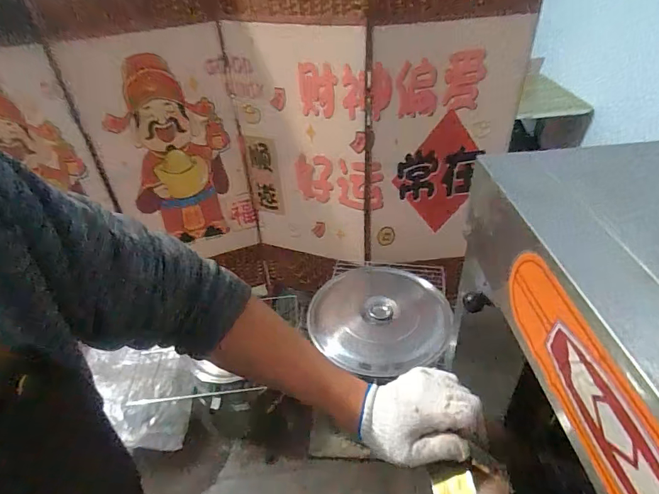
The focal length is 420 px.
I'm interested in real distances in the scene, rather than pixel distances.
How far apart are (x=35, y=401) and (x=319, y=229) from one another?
1.54m

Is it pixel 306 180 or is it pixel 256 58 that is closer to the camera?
pixel 256 58

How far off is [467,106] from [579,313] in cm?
121.5

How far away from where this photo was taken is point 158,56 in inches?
54.83

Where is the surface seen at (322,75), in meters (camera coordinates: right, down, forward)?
(-0.024, -0.564, 1.386)

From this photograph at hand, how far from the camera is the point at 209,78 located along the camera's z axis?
1.48m

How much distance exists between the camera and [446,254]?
1.83 meters

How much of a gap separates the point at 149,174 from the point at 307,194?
61.9cm

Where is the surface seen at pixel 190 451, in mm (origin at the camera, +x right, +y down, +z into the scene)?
(-506, 747, 1535)

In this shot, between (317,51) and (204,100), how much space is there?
0.47 meters

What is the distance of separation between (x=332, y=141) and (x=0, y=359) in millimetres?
1341

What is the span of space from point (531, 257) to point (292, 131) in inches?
50.70

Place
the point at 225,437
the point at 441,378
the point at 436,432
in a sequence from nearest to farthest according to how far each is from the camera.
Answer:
the point at 436,432, the point at 441,378, the point at 225,437

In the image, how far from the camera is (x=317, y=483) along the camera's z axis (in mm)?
1493

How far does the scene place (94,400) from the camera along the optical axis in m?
0.34

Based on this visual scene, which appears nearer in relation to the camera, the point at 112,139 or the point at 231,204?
the point at 112,139

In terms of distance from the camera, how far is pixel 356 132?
4.895ft

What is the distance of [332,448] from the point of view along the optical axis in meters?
1.55

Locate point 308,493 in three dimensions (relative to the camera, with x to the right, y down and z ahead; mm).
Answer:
(-74, 864, 1477)

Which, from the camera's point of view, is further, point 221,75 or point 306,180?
point 306,180

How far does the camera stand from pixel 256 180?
5.785ft

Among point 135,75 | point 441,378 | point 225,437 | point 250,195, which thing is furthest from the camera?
point 250,195

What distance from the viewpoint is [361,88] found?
1.39 metres
